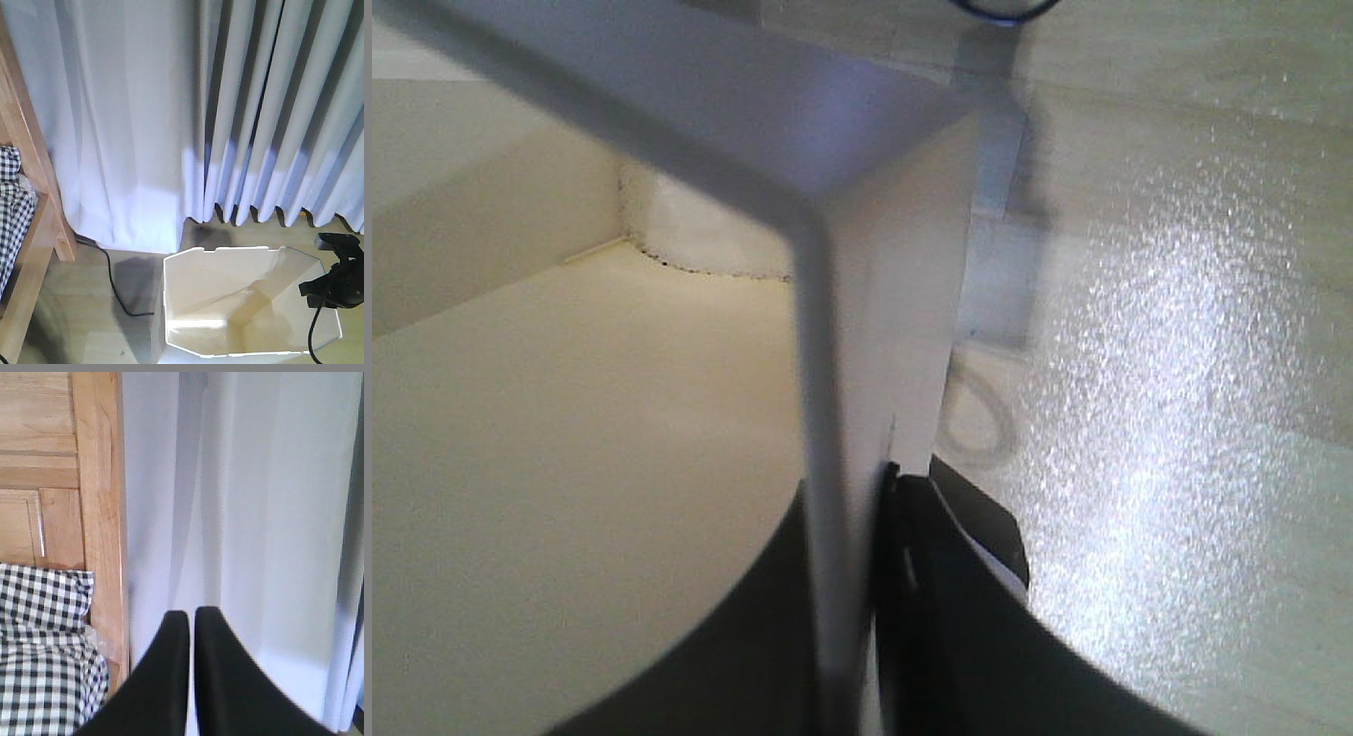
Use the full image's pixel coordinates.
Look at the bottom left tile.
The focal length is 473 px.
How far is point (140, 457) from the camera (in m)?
0.857
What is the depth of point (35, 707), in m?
0.614
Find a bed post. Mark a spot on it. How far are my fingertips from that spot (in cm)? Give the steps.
Where the fingertips would meet: pixel (191, 641), depth ≈ 12.0 cm
Bed post: pixel (94, 458), depth ≈ 71.5 cm
Forward = object depth − fingertip depth = 71.5 − 12.0 = 59.5 cm
Right of the fingertips ≈ -14.5 cm
Down from the fingertips ≈ -12.7 cm
Distance = √(forward² + right² + down²) = √(59.5² + (-14.5)² + (-12.7)²) = 62.5 cm
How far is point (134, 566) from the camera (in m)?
0.908
